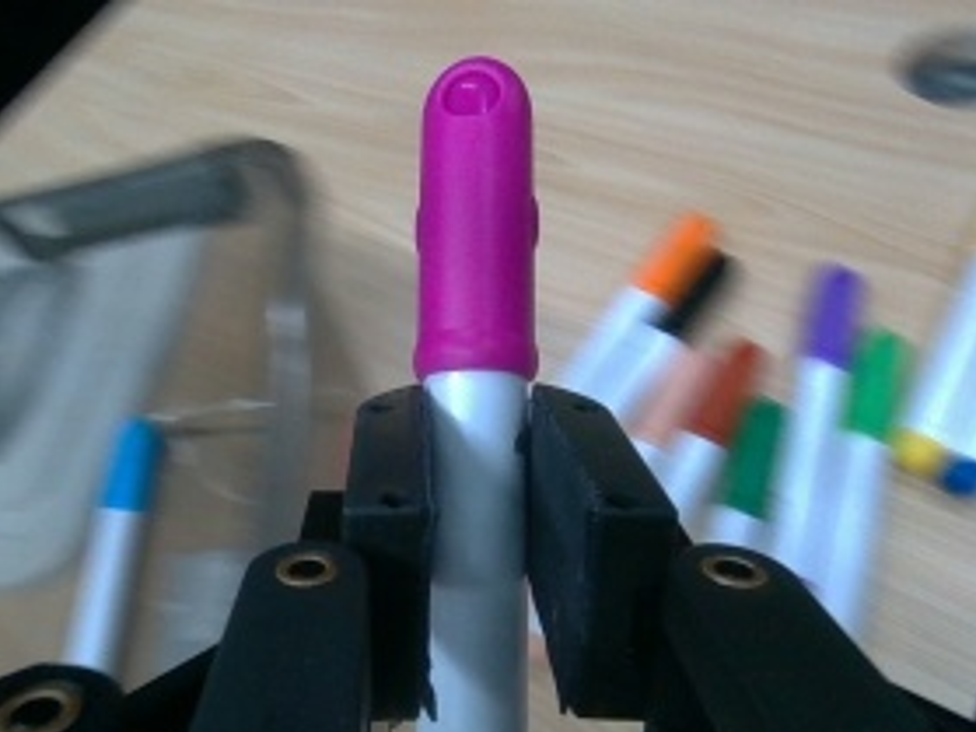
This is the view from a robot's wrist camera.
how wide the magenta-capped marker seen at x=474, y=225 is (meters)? Just about 0.016 m.
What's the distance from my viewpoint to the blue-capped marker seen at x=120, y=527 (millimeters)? Roughly 334 mm.
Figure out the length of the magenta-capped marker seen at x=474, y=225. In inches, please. Looks like 1.7 in.
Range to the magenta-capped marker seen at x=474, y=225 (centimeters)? Roughly 9.7 cm from the viewpoint.
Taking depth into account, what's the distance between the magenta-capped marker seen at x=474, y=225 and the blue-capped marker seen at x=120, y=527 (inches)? Looks like 11.1 in.
